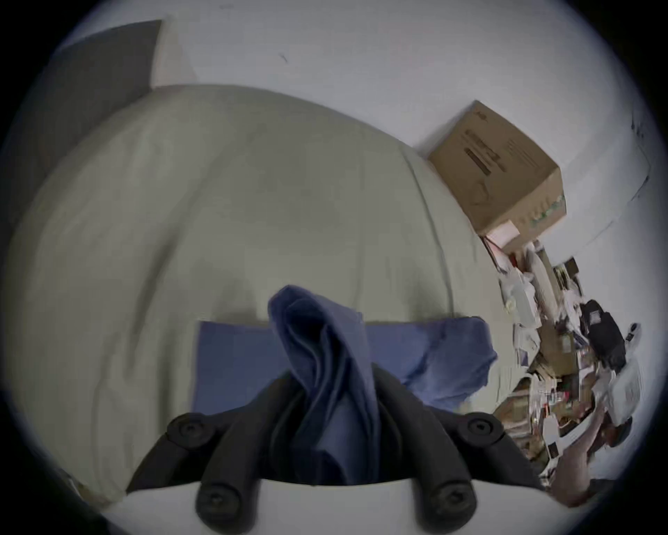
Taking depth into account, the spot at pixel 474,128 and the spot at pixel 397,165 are 62 cm apart.
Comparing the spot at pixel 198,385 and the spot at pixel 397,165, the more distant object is the spot at pixel 397,165.
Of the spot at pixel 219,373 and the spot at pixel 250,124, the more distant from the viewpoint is the spot at pixel 250,124.
